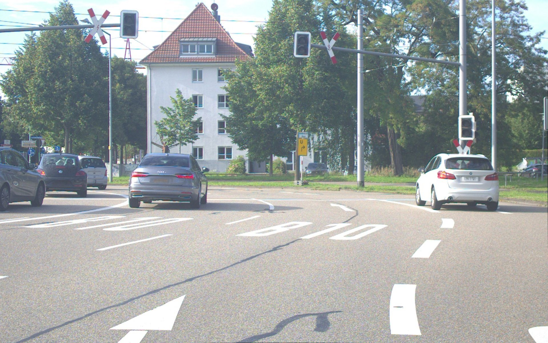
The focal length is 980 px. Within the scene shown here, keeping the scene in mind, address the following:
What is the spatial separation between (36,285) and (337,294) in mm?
3336

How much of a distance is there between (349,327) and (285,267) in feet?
14.1

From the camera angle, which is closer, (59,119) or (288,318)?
(288,318)

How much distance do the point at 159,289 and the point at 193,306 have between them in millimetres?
1191

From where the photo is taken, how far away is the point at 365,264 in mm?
13082

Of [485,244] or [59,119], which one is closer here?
[485,244]

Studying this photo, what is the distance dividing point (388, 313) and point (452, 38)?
48.0 m

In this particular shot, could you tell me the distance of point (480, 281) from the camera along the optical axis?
1178 centimetres

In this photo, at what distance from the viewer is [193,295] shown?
10377mm

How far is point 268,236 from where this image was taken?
1737cm

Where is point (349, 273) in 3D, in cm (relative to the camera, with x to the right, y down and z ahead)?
(97, 132, 1228)

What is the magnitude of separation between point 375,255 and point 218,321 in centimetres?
603

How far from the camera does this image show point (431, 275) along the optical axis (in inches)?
479

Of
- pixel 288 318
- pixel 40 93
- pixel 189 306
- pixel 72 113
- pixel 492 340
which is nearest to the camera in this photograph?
pixel 492 340

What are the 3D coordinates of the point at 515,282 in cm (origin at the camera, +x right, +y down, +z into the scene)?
(289, 135, 1162)

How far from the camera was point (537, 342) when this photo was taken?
8.01m

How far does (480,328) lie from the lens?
8.61 meters

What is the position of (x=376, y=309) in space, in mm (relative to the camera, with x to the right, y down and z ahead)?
(1027, 1383, 9631)

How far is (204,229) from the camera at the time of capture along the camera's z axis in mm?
18591

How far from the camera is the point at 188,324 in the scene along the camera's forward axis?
8.55 meters

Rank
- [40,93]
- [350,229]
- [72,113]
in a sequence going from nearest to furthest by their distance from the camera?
[350,229] < [40,93] < [72,113]

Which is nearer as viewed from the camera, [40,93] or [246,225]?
[246,225]

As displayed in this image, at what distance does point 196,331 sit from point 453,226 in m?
12.7
